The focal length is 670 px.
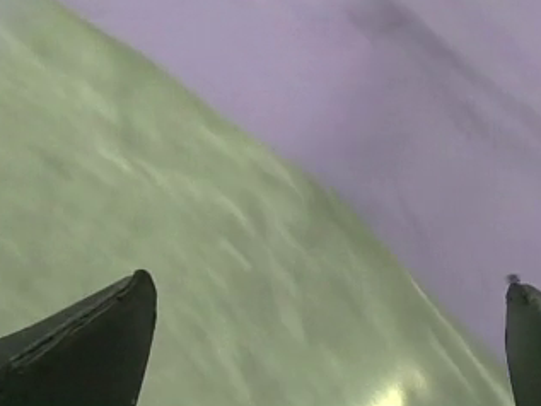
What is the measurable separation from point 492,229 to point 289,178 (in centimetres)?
13.1

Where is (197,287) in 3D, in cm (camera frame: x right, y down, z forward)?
(-4.5, 5.3, 42.8)

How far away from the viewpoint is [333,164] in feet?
1.382

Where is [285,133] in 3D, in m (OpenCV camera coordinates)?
(0.011, -0.045, 0.438)

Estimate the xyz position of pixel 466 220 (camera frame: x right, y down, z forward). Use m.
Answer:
(0.116, 0.011, 0.385)

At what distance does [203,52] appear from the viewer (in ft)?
1.559

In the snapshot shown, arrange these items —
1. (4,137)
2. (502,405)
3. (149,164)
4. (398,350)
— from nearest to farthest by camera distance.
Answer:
(502,405) → (398,350) → (149,164) → (4,137)

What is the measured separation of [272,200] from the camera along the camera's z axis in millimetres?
428

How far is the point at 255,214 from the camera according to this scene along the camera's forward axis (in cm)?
42.9

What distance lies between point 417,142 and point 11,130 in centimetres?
29.5

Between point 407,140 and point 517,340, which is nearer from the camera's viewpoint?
point 517,340

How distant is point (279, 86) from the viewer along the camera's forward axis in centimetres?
44.9

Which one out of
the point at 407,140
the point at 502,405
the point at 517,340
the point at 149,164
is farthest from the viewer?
the point at 149,164

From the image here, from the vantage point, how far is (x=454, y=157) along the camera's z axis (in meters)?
0.397

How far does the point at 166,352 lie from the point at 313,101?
184 millimetres

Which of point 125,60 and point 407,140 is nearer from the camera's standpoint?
point 407,140

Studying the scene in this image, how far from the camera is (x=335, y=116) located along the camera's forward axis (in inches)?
16.94

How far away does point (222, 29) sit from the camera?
47.6 centimetres

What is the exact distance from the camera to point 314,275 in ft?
1.329

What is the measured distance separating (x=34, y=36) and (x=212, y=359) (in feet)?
0.934

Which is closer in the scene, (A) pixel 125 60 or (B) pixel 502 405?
(B) pixel 502 405

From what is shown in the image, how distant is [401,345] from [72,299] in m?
0.218

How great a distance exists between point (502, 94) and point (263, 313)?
0.199 m
